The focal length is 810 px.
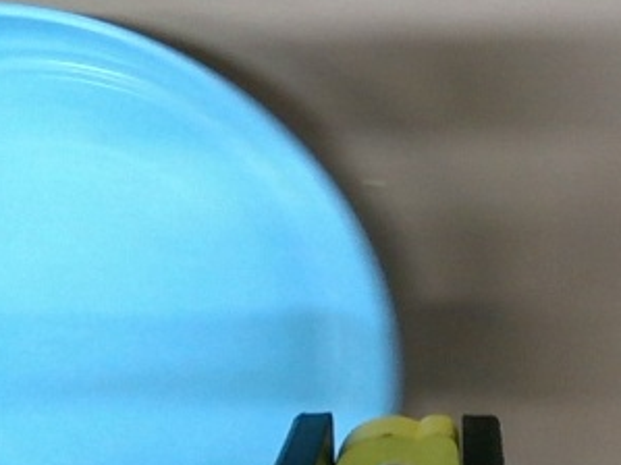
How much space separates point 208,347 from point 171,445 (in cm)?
3.6

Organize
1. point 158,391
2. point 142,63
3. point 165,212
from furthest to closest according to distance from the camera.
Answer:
1. point 158,391
2. point 165,212
3. point 142,63

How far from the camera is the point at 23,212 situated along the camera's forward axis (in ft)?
0.807

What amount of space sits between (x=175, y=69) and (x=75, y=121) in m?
0.041

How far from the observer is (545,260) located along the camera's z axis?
23.1 cm

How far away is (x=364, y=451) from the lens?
14.8 cm

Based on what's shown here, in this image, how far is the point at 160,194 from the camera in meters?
0.236

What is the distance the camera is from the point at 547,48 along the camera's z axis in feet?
0.691

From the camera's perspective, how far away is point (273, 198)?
0.226 metres

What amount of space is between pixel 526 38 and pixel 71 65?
4.81 inches

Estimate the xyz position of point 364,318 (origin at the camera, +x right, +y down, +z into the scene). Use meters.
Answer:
(0.015, 0.023, 0.219)

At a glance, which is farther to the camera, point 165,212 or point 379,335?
point 165,212

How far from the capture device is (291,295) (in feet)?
0.776

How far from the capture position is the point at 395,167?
22.8cm

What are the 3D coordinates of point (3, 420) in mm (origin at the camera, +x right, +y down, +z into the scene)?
(-92, 57, 270)

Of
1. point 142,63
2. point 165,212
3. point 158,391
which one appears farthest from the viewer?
point 158,391

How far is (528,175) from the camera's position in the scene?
223mm

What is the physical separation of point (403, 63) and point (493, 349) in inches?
3.57

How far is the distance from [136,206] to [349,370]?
0.250 feet

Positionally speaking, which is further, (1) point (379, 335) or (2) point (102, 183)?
(2) point (102, 183)

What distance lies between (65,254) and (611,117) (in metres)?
0.162

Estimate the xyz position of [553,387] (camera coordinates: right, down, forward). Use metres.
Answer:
(0.074, 0.048, 0.243)
